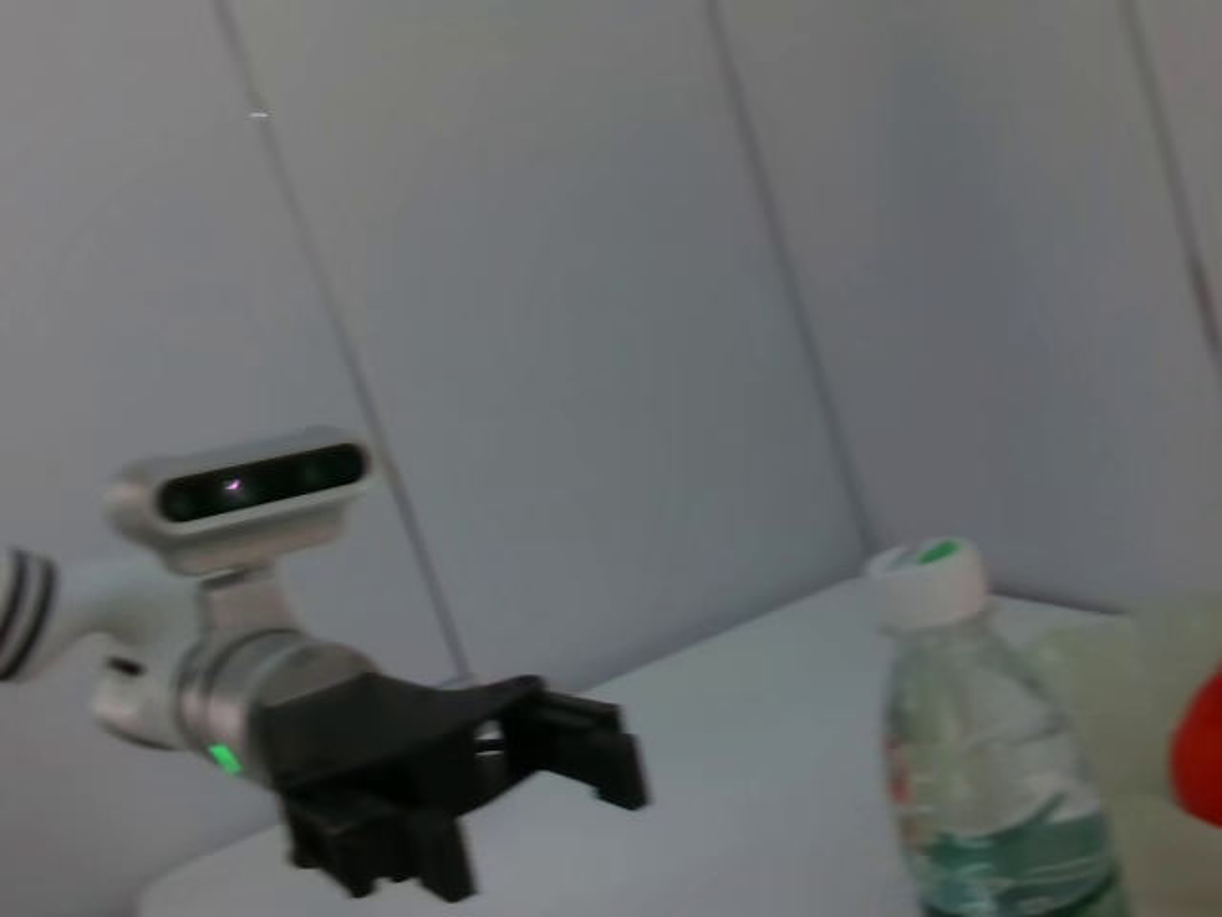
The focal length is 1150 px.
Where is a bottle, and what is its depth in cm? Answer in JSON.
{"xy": [974, 765], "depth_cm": 31.8}
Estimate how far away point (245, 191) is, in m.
0.80
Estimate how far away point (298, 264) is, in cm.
81.4
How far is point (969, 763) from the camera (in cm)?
31.9
